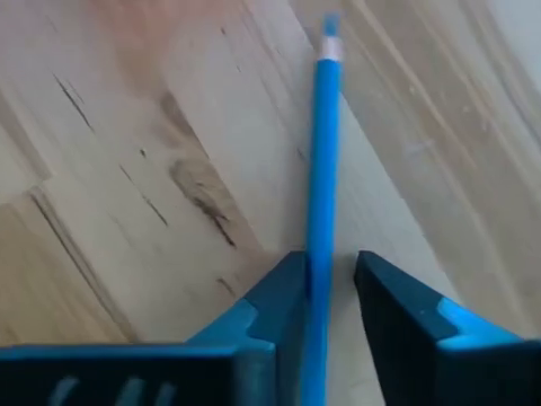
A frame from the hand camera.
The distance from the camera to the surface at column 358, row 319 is 102 millimetres.
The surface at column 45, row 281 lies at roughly 110 millimetres from the camera.
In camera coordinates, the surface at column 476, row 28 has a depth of 103 millimetres.
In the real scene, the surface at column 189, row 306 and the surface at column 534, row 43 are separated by 128 millimetres, point to point.
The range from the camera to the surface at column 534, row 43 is 101 millimetres.
